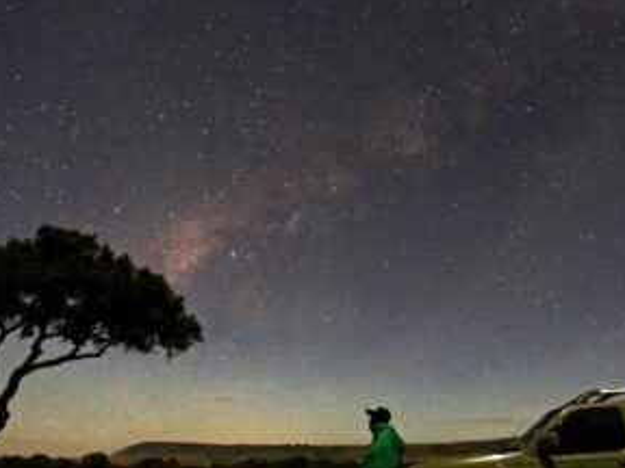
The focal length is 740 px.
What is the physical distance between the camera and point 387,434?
32.8 feet

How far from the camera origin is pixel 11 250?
95.0ft

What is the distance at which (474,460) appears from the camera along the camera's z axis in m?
9.17

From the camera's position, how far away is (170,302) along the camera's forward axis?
30.0 m

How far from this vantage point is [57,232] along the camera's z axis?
1171 inches

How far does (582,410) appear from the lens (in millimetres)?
9255

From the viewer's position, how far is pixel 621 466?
8726 millimetres

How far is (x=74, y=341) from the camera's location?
29200 millimetres

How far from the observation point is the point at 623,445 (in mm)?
8930
